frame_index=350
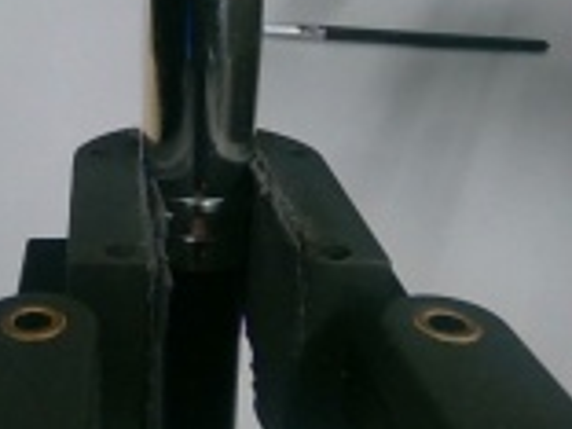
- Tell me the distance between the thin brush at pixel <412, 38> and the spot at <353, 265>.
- 12.7 inches
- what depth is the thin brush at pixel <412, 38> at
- 15.3 inches
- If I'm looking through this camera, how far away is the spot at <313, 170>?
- 3.9 inches
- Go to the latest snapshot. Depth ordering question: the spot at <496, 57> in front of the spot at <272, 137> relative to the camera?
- no
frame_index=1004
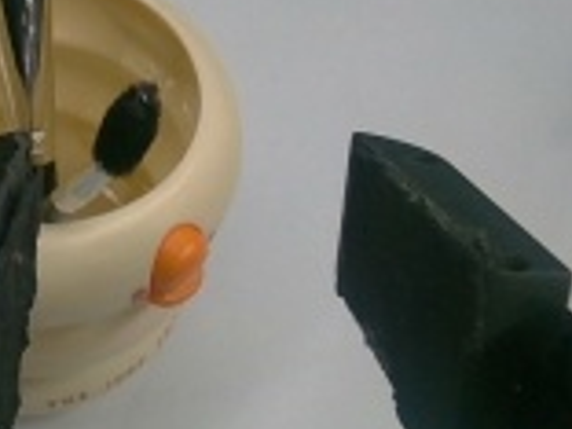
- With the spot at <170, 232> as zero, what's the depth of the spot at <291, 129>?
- 6.1 inches
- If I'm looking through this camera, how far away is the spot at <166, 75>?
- 8.2 inches
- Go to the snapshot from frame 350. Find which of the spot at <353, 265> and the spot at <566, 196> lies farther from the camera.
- the spot at <566, 196>
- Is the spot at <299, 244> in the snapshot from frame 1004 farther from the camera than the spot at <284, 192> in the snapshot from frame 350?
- yes
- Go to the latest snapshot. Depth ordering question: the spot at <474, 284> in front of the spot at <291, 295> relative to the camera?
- yes
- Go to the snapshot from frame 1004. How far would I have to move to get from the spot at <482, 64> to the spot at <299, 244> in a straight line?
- 5.5 inches
